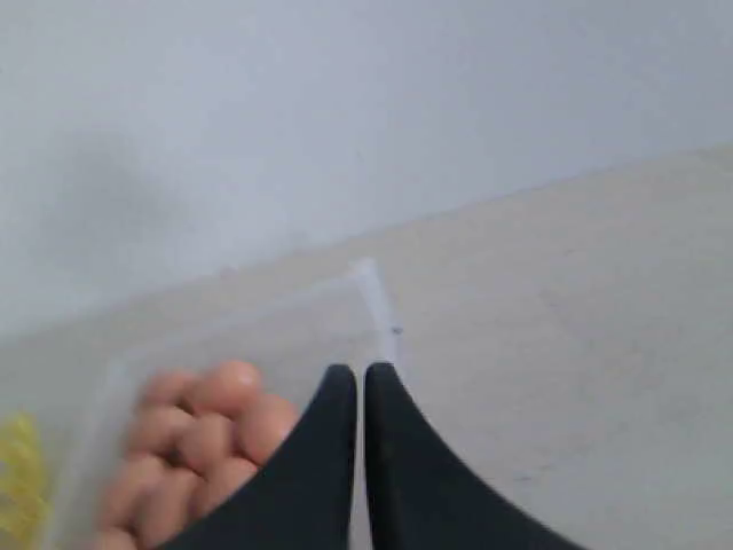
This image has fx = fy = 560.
In the photo, the eggs at x=194, y=440 are found to the left of the gripper.
Per the wrist feed, pointing the jaws at the eggs at x=194, y=440 needs a move down.
The forward distance from the fingertips along the approach axis to the eggs at x=194, y=440 is 22.0 centimeters.
